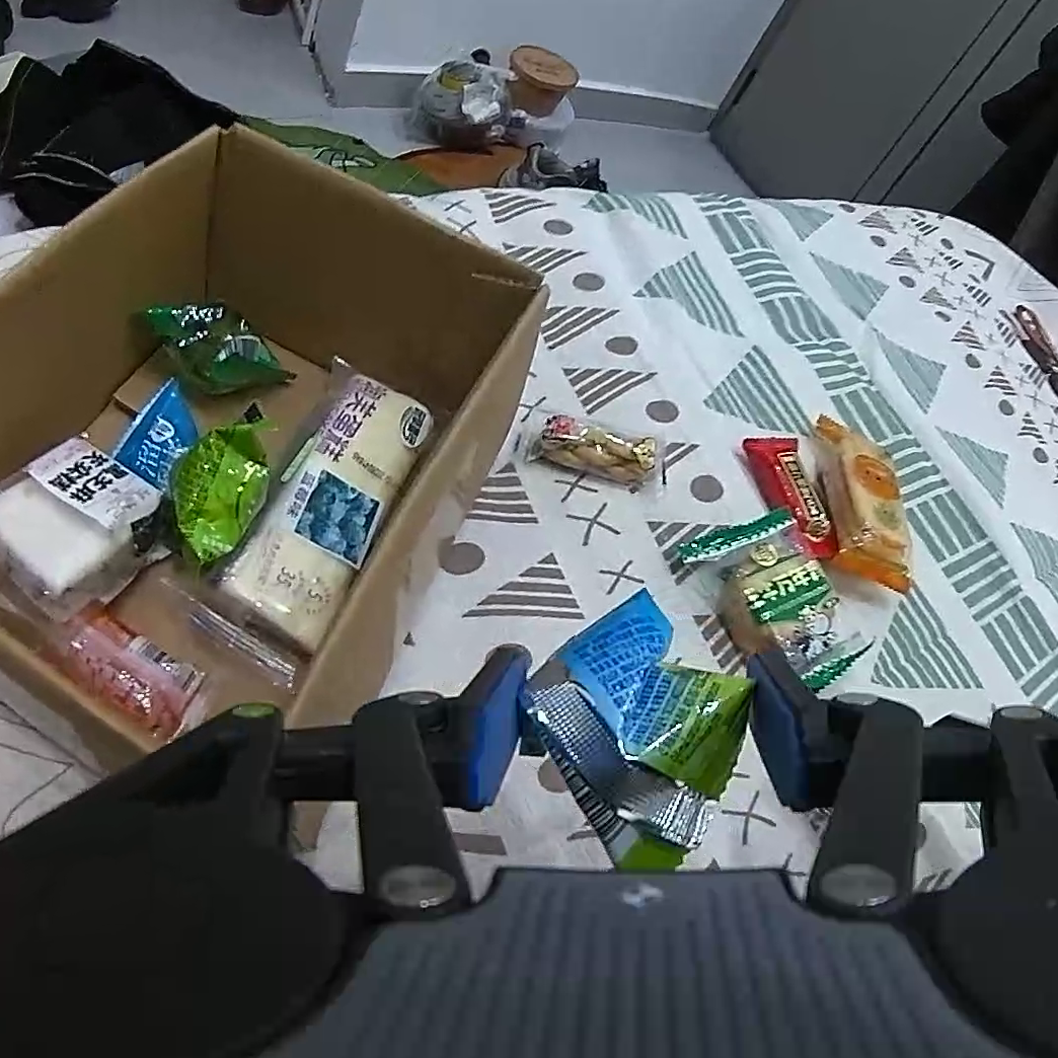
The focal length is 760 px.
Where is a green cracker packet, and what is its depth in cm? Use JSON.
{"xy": [777, 595], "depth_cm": 30.7}
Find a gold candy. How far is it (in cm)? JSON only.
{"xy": [597, 450], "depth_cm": 32.5}
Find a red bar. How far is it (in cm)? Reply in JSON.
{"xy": [788, 485], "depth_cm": 36.7}
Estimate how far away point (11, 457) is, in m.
0.193
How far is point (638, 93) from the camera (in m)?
1.486
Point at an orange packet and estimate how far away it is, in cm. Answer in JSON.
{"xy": [860, 500], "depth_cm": 35.9}
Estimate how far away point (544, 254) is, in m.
0.406
